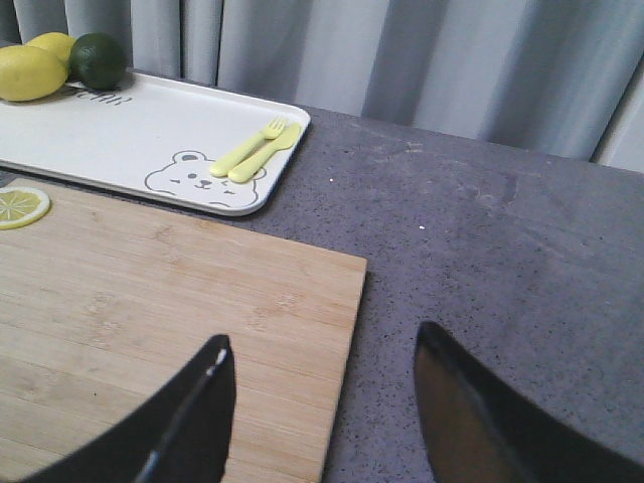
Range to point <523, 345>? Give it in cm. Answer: 38.6 cm
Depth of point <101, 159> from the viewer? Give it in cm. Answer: 51.6 cm
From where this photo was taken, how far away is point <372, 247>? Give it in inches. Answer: 18.3 in
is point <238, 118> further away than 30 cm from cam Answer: yes
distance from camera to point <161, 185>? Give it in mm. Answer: 494 mm
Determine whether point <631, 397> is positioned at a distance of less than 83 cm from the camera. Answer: yes
